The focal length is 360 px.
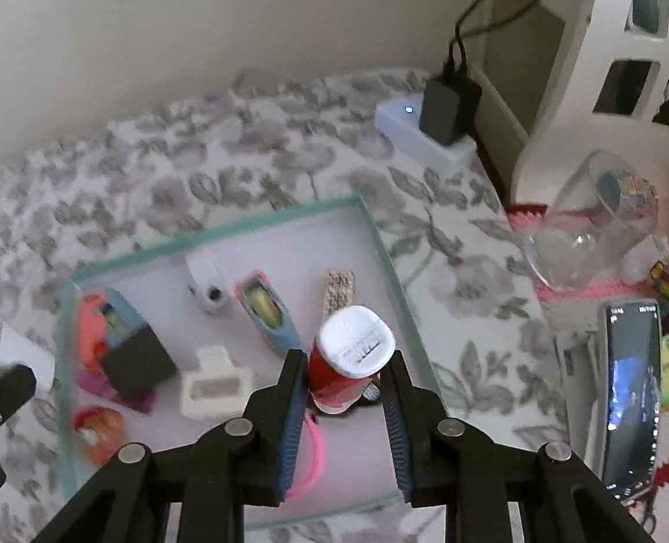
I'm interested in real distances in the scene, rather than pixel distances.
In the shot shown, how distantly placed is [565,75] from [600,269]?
16.9 cm

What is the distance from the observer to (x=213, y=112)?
0.433 meters

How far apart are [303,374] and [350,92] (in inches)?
16.87

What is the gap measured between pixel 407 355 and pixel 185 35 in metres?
0.505

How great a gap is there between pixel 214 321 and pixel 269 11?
0.418 metres

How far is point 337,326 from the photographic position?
0.099 metres

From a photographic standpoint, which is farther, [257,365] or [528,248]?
[528,248]

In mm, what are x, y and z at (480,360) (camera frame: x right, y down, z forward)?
(113, 70, 255)

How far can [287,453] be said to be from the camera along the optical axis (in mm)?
76

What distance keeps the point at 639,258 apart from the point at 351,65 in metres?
0.472

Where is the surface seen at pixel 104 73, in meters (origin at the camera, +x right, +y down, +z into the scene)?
(-0.364, -0.309, 0.413)

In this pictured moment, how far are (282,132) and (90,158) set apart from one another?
29.4cm

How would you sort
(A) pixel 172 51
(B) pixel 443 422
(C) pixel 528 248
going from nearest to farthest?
(B) pixel 443 422
(C) pixel 528 248
(A) pixel 172 51

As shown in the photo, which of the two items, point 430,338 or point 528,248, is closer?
point 430,338

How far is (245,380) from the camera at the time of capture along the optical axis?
230 millimetres

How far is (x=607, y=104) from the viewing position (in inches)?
9.29

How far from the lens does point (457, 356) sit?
0.259 m

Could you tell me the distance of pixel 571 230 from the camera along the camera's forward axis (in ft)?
0.840

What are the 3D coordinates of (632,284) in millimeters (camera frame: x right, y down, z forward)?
(323, 15, 290)

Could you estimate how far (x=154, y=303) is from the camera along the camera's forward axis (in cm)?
28.9

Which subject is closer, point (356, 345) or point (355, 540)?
point (356, 345)

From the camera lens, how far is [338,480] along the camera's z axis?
0.708 feet

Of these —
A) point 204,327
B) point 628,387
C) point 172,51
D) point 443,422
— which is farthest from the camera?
point 172,51
